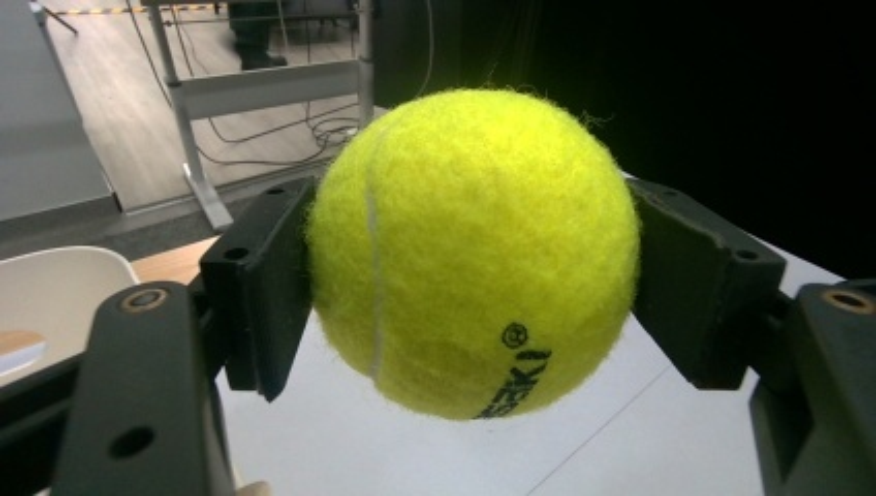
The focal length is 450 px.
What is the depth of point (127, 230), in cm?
148.6
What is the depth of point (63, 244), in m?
1.397
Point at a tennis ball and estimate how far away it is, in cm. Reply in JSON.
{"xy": [472, 224], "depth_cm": 7.6}
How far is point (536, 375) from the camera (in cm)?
8.4
